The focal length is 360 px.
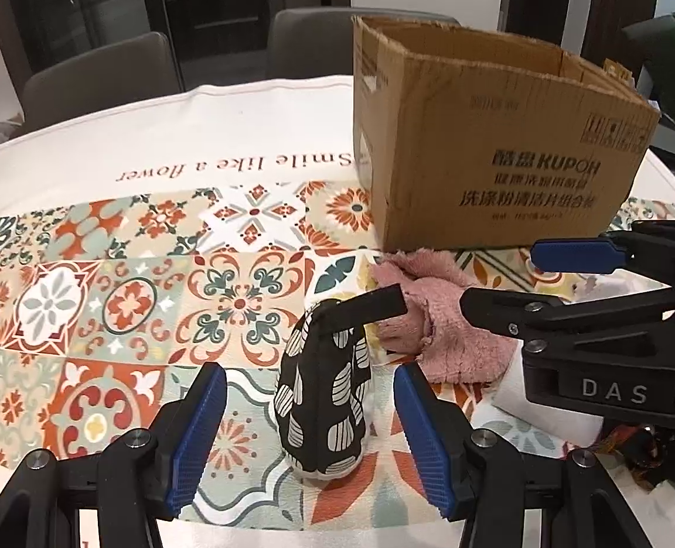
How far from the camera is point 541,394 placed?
0.298ft

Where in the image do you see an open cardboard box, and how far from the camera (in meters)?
[502,154], 0.205 meters

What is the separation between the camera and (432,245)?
0.874 ft

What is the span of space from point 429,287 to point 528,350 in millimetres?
110

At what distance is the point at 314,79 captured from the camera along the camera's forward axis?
514mm

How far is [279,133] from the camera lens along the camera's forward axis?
1.318 ft

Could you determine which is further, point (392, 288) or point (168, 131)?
point (168, 131)

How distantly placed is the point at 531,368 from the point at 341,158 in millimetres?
313

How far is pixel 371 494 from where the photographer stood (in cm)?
16.7

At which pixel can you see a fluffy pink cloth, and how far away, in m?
(437, 324), 0.188 m

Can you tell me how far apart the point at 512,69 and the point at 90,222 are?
387 millimetres

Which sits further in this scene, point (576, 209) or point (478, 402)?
point (576, 209)

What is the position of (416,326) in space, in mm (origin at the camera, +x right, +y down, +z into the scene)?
(44, 29, 194)

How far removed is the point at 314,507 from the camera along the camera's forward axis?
0.162 meters

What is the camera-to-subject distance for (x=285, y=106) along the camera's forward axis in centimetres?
45.5

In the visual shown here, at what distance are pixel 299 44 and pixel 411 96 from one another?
48.9 centimetres

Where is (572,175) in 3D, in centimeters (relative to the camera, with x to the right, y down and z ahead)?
(17.6, -7.2, 22.0)

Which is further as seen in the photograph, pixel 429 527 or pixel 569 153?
pixel 569 153

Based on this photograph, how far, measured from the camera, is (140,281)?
10.05 inches
